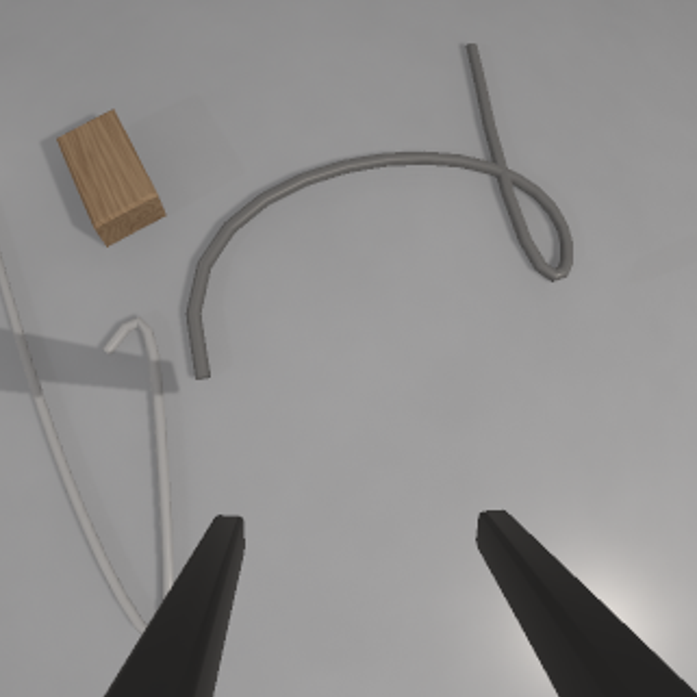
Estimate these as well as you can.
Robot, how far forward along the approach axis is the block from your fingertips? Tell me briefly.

Roughly 11.2 cm.

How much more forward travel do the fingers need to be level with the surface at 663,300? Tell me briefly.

12.9 cm forward.

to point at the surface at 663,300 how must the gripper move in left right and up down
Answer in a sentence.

I'd say 15.7 cm right and 4.2 cm up.

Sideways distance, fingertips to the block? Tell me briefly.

9.0 cm left, roughly.

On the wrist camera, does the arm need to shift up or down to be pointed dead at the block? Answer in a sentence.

Go up.

